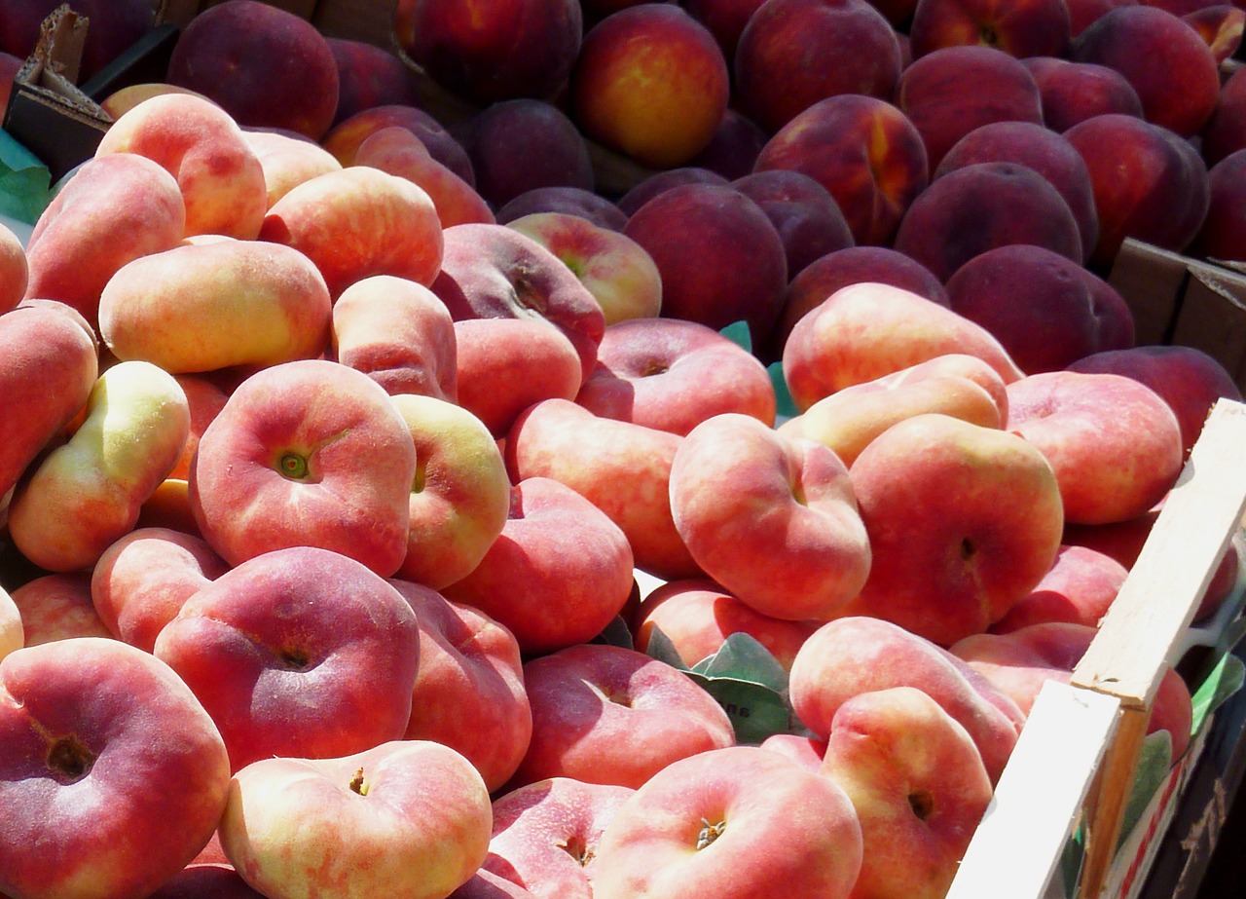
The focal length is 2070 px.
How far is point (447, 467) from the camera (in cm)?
69.0
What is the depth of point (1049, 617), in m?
0.838
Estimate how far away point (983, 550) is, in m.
0.812
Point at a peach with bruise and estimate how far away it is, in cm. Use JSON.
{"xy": [297, 656], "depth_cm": 58.4}
